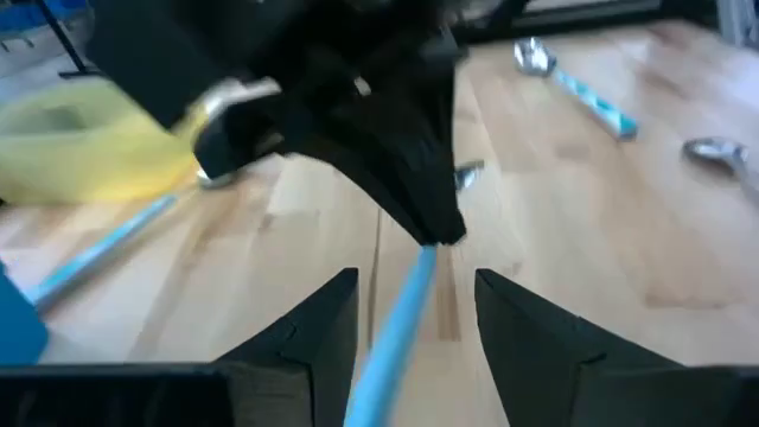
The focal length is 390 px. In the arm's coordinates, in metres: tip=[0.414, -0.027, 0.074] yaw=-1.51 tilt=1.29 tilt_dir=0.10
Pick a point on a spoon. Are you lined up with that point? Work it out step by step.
Spoon: pixel (536, 59)
Spot straight below the gripper: (432, 418)
Offset right in the picture ≈ 0.147 m
Offset up in the picture ≈ 0.348 m
Picture right, in the arm's axes = (cos(yaw), sin(yaw)) = (cos(-1.51), sin(-1.51)) = (0.061, -0.998)
Picture up, in the arm's axes = (-sin(yaw), cos(yaw)) = (0.998, 0.061)
Move = offset right × picture right + offset up × picture up = 0.147 × (0.061, -0.998) + 0.348 × (0.998, 0.061) = (0.356, -0.125) m
Target = tip + move = (0.414, -0.027) + (0.356, -0.125) = (0.770, -0.152) m
Distance to move = √(0.356² + (-0.125)²) = 0.377 m
Lined up (within 0.02 m)? 0.377 ≥ 0.02, so no
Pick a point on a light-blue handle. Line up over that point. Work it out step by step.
Light-blue handle: pixel (623, 125)
Spot straight below the gripper: (432, 418)
Offset right in the picture ≈ 0.166 m
Offset up in the picture ≈ 0.199 m
Picture right, in the arm's axes = (cos(yaw), sin(yaw)) = (cos(-1.51), sin(-1.51)) = (0.061, -0.998)
Picture up, in the arm's axes = (-sin(yaw), cos(yaw)) = (0.998, 0.061)
Move = offset right × picture right + offset up × picture up = 0.166 × (0.061, -0.998) + 0.199 × (0.998, 0.061) = (0.209, -0.154) m
Target = tip + move = (0.414, -0.027) + (0.209, -0.154) = (0.623, -0.181) m
Distance to move = √(0.209² + (-0.154)²) = 0.260 m
Lined up before moving (within 0.02 m)? 0.260 ≥ 0.02, so no
